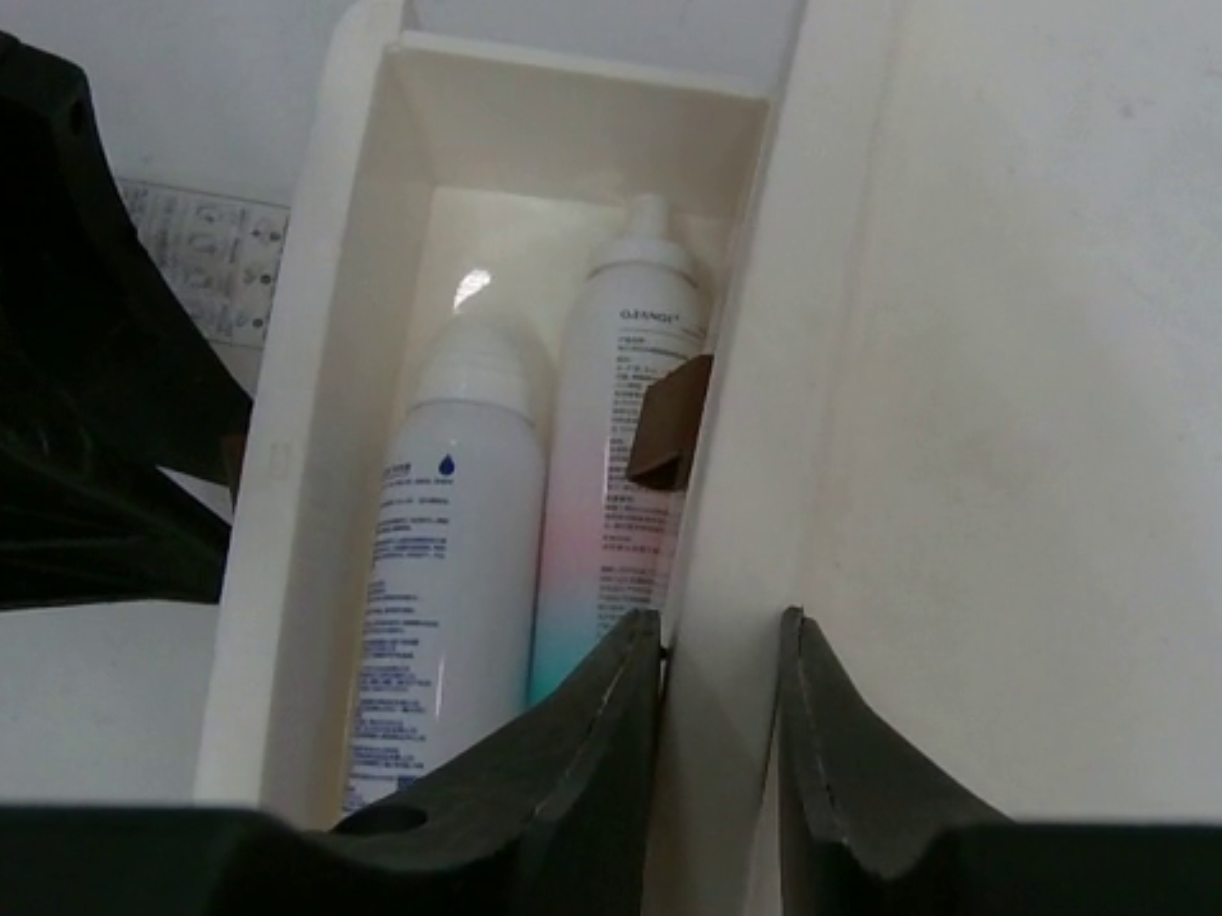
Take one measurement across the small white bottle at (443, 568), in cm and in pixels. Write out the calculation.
True size: about 4.1 cm
Endpoints: (373, 560), (535, 580)
Size in pixels = sqrt((535 - 373)^2 + (580 - 560)^2) = 163 px
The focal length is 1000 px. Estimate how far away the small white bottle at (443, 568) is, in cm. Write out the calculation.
Depth = focal length * true size / size in pixels = 1000 * 4.1 / 163 = 25.2 cm
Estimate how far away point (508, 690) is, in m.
0.26
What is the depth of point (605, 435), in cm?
27.0
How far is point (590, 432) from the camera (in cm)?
27.2
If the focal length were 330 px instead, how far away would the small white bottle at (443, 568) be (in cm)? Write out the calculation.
Depth = focal length * true size / size in pixels = 330 * 4.1 / 163 = 8.3 cm
